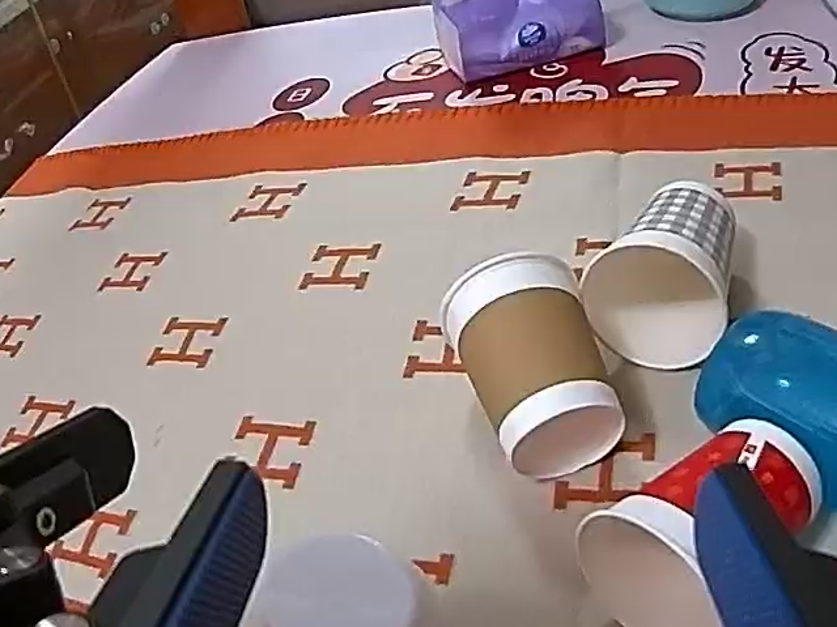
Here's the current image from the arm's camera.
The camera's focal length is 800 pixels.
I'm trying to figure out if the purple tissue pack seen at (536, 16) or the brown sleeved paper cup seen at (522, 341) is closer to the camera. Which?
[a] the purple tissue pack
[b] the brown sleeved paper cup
b

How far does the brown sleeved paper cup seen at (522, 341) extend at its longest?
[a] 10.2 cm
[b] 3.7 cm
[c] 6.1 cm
a

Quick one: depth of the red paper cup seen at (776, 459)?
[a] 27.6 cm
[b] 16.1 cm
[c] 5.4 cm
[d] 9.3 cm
a

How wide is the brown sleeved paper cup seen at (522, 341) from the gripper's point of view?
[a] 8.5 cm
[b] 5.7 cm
b

